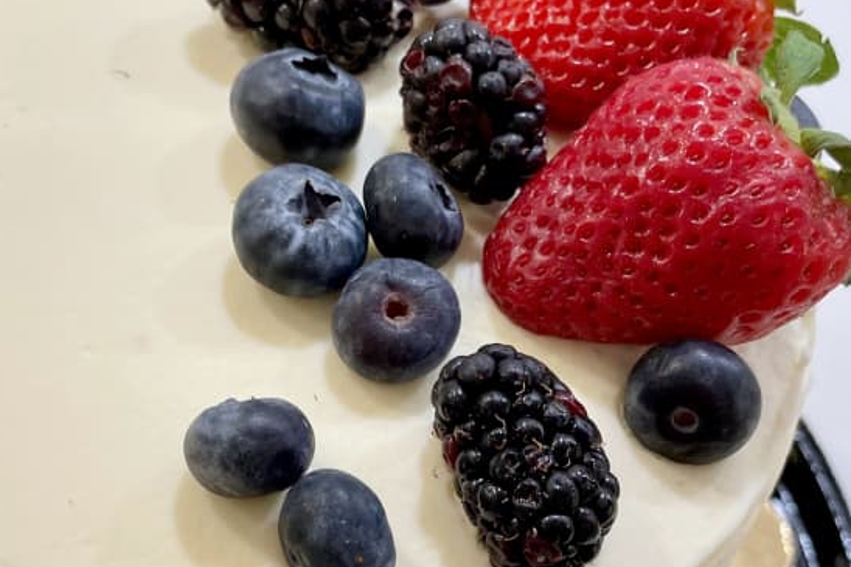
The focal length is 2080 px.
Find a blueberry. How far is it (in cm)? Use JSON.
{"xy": [691, 401], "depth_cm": 26.0}
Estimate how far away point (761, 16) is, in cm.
28.5
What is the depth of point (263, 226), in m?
0.27
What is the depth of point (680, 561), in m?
0.26
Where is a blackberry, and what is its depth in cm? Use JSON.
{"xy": [525, 465], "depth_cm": 24.2}
